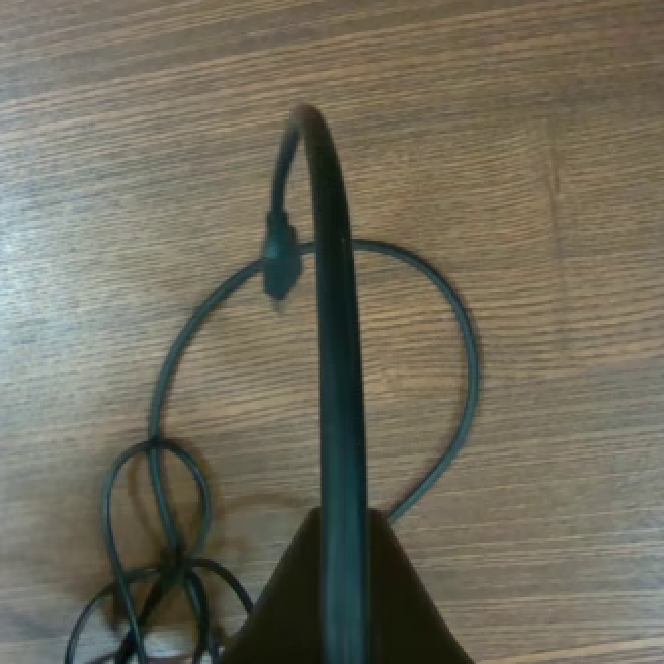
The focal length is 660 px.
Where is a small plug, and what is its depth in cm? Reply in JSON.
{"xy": [280, 256], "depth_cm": 27.0}
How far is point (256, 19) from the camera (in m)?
0.261
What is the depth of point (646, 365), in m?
0.264
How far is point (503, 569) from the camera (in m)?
0.276
